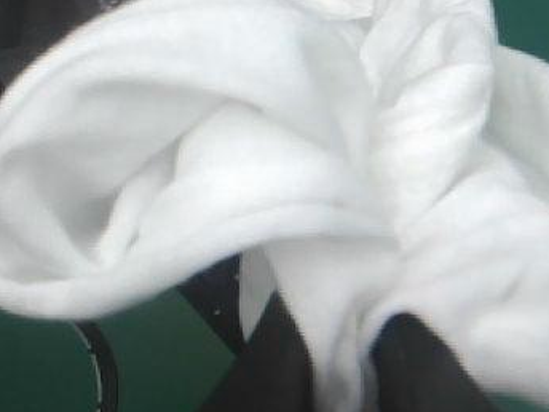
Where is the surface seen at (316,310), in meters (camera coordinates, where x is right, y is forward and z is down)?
(0.006, 0.105, 0.014)

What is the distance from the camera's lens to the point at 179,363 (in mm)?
349

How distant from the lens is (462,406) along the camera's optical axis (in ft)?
0.279

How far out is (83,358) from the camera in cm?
37.9

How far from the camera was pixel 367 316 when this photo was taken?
10.6 centimetres

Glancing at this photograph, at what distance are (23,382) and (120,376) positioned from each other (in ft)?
0.205

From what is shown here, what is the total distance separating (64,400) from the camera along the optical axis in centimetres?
38.4

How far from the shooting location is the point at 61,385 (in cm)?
38.6

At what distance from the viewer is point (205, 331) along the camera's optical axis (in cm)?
34.2

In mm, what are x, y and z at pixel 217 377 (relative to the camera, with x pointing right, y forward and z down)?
(-23, 338, 71)

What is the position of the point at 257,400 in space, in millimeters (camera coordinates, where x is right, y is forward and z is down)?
(-2, 89, 21)

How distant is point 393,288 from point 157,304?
0.258m

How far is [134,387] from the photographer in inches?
14.24

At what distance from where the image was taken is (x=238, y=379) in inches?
3.68
